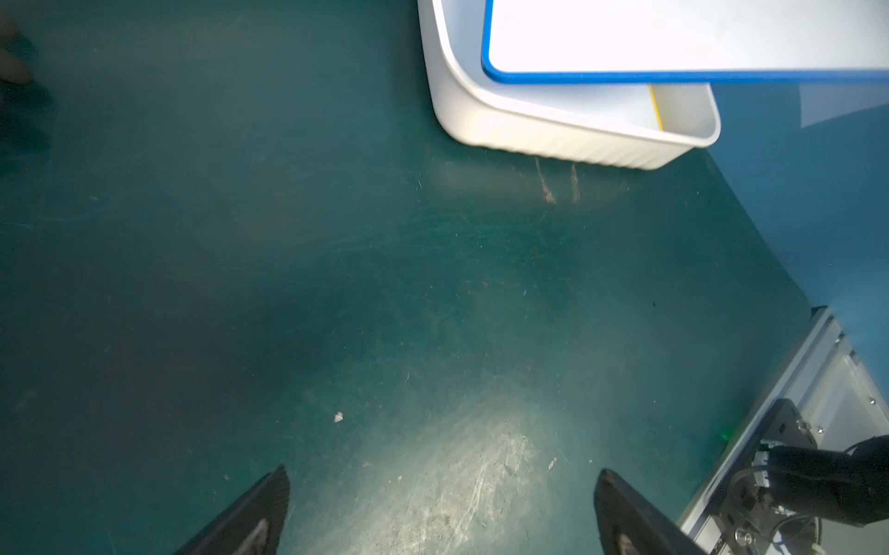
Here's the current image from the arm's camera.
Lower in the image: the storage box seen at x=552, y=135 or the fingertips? the fingertips
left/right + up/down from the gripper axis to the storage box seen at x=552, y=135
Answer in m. right: 0.114 m / up: 0.082 m
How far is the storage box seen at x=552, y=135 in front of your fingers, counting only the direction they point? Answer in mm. about 283 mm
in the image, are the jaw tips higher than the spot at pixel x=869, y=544 yes
